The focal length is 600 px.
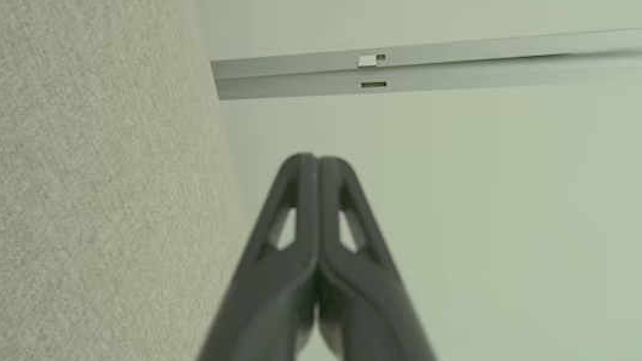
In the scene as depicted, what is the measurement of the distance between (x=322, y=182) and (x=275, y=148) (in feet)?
2.564

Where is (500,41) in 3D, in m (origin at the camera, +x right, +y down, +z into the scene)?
(0.227, -0.177, 0.746)

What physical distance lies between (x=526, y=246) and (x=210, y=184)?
28.27 inches

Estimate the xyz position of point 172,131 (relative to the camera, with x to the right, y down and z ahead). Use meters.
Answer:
(-0.085, -0.029, 0.338)

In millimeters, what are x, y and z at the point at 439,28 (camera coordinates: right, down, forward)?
(148, -192, 735)

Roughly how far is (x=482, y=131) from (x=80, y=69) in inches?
26.94

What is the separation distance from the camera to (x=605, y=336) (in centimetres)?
113.1

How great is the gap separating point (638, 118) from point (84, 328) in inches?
31.89

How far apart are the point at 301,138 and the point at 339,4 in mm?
213

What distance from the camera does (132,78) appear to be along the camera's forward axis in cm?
29.1

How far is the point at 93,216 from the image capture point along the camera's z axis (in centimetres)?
25.0

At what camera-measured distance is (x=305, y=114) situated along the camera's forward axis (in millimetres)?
827

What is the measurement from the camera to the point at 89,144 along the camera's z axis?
0.810 feet

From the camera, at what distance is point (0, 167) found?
0.193 meters

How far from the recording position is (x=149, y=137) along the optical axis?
0.306 m

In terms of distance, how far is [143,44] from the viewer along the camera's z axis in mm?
305

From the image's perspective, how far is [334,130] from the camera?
2.759 ft

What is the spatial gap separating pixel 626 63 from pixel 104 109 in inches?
28.54
